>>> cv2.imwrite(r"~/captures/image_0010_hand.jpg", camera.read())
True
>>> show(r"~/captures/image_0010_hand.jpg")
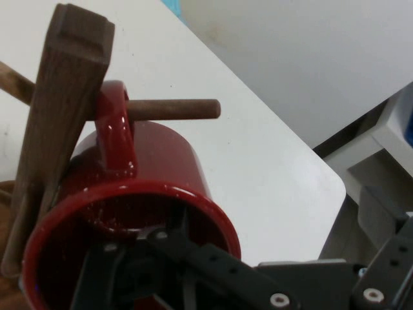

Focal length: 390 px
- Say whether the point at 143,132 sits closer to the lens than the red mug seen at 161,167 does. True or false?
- False.
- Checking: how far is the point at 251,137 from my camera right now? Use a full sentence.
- The point at 251,137 is at a depth of 60.0 cm.
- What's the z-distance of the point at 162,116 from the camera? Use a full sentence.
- From where the picture was taken, the point at 162,116 is about 17.5 cm away.
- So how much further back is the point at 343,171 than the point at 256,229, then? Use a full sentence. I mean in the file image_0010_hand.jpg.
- From the camera, the point at 343,171 is more distant than the point at 256,229 by 65.2 cm.
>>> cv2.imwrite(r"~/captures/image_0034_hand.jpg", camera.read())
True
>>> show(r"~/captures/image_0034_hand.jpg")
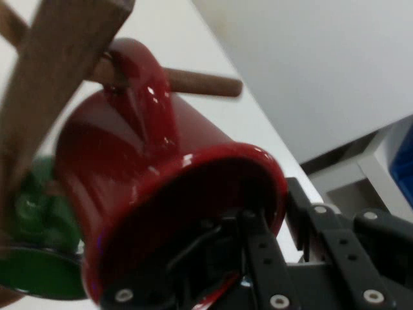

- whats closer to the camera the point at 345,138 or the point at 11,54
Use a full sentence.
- The point at 345,138 and the point at 11,54 differ in depth, and the closer of them is the point at 11,54.
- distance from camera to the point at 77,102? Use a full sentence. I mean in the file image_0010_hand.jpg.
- Seen from the camera, the point at 77,102 lies at a depth of 15.4 cm.
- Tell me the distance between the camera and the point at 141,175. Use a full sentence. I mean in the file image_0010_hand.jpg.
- The point at 141,175 lies at roughly 16.6 cm from the camera.
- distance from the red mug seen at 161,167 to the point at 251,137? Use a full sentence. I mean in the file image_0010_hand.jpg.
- The red mug seen at 161,167 and the point at 251,137 sit about 43.4 cm from each other.
